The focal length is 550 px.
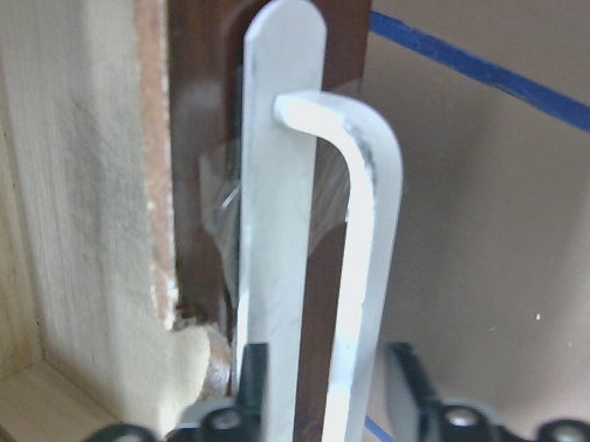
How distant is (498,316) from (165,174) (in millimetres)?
220

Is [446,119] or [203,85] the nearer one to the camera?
[203,85]

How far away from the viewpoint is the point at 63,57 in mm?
253

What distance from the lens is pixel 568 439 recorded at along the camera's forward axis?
0.10m

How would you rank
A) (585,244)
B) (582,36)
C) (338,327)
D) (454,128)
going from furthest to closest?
(454,128), (585,244), (582,36), (338,327)

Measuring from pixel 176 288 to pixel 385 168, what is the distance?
0.188 ft

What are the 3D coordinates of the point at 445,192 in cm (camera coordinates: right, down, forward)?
(7.7, -1.5, 28.4)

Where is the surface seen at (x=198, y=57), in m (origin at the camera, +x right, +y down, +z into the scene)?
(-0.020, -0.034, 0.115)

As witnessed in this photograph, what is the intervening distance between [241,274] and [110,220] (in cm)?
14.5

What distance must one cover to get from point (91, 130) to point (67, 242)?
3.31 inches

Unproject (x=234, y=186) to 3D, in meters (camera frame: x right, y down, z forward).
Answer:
(-0.015, -0.008, 0.134)

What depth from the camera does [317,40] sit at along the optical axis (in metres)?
0.14

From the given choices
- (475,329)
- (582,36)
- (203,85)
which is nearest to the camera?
(203,85)

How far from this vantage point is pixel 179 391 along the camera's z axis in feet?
0.89

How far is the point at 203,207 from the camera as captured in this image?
0.423ft

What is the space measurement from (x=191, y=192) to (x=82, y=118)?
15.8cm

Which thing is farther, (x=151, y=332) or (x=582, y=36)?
(x=151, y=332)

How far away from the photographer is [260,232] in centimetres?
14.0

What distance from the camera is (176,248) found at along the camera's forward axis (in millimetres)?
127

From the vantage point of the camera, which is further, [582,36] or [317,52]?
[582,36]

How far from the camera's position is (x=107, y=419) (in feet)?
1.10

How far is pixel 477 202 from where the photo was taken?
0.27 metres

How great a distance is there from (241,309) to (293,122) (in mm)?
53
